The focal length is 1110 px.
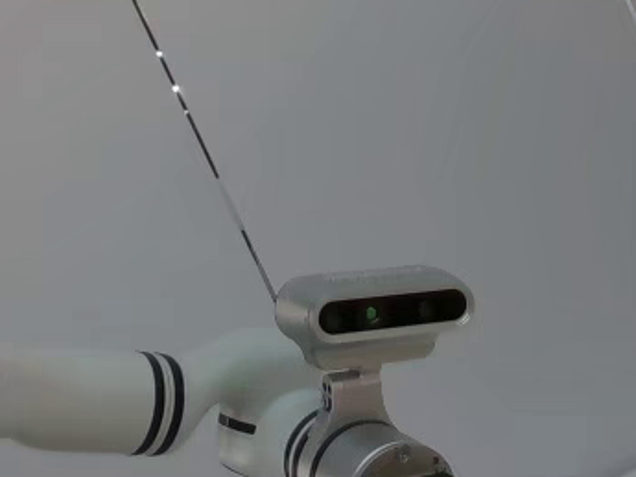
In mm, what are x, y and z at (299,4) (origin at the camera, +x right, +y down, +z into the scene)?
(-15, -200, 968)

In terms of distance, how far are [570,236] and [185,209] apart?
13.39 inches

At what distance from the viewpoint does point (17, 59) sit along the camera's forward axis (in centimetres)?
92.6

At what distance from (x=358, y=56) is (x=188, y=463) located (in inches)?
14.74

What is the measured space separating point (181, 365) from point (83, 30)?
0.407m

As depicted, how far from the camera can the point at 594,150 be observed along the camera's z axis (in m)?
0.997

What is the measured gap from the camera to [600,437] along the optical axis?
3.196ft

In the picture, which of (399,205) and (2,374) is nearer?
(2,374)

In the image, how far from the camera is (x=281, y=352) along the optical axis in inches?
24.69

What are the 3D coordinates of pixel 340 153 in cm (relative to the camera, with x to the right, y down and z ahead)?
(1.9, -7.3, 96.4)

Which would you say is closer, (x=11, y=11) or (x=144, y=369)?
(x=144, y=369)

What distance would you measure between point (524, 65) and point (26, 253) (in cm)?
45.4

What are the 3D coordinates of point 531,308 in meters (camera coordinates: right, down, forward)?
(0.190, 0.062, 0.977)

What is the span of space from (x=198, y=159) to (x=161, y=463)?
0.253 m

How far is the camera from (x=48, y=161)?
923 mm

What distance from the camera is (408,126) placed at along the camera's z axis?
974 mm

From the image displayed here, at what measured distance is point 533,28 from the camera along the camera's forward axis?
0.996 m

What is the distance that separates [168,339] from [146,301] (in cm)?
3.7

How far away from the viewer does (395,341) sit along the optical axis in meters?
0.532

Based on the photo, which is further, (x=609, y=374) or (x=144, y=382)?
(x=609, y=374)

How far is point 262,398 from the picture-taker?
62.1 centimetres
